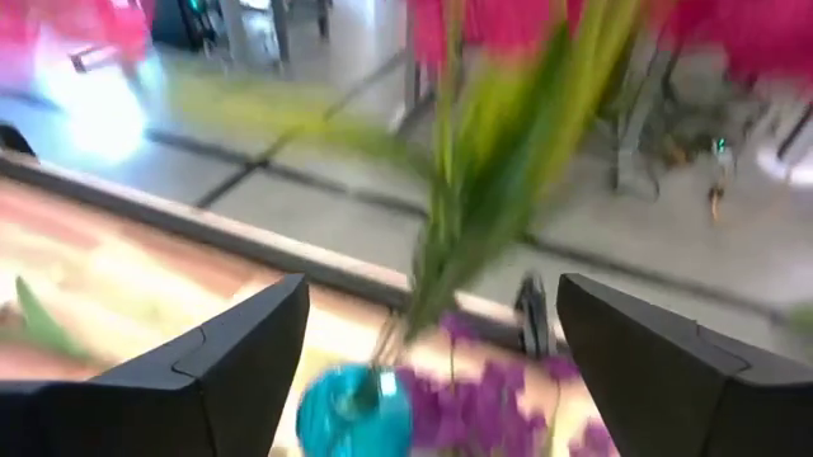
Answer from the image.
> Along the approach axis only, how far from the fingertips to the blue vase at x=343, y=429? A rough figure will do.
~6 centimeters.
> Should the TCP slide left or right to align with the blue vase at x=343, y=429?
Left.
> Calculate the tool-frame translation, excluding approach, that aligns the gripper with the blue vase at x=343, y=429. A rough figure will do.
4 centimeters to the left, 11 centimeters down.
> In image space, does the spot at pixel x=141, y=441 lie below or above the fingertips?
Below.
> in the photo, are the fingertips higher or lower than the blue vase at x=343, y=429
Higher.
